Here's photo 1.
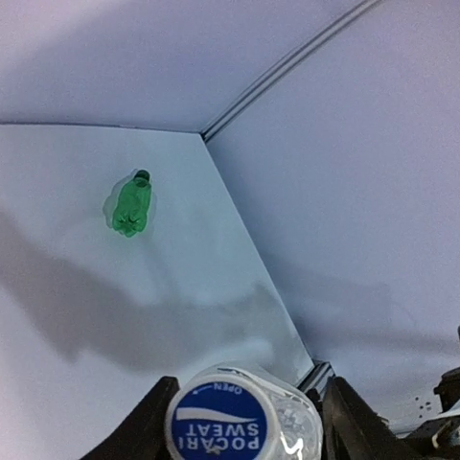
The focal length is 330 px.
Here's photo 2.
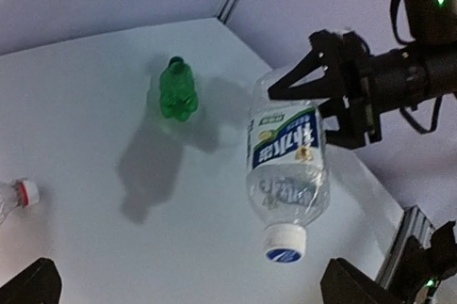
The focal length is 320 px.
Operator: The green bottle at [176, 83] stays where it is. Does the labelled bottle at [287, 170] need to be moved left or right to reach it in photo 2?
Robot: Left.
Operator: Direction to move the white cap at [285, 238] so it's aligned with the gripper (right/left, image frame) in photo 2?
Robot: Left.
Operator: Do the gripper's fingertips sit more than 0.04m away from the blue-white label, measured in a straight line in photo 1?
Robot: No.
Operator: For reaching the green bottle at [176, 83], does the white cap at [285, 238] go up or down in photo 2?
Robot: Up.
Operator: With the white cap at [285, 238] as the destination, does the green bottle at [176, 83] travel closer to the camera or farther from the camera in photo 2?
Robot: Closer.
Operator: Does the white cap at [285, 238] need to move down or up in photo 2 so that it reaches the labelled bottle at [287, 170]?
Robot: Up.
